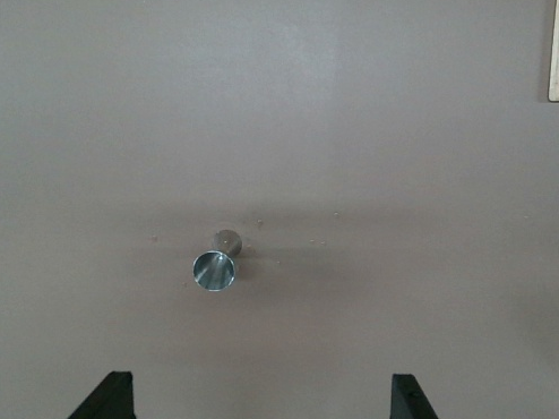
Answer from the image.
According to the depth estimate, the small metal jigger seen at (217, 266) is 50.9 centimeters from the camera.
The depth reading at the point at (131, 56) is 55.9 centimeters.
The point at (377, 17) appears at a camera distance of 54.6 centimeters.
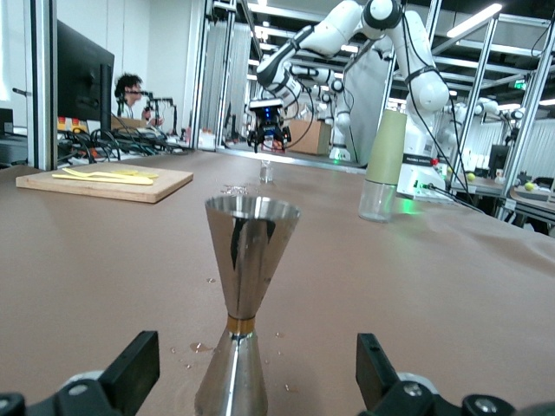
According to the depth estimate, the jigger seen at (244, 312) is 16.7 centimeters from the camera.
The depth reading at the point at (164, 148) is 167.0 centimeters.
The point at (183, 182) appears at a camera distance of 80.1 centimeters.
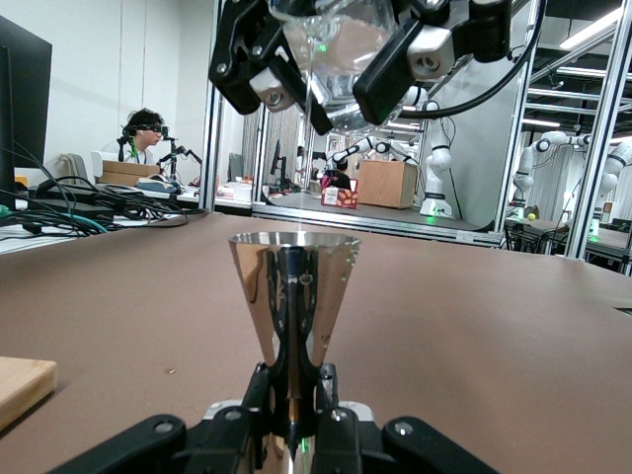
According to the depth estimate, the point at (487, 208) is 201.2 centimeters from the camera.
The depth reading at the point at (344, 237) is 12.9 centimeters.
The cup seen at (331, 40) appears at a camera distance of 23.7 centimeters.
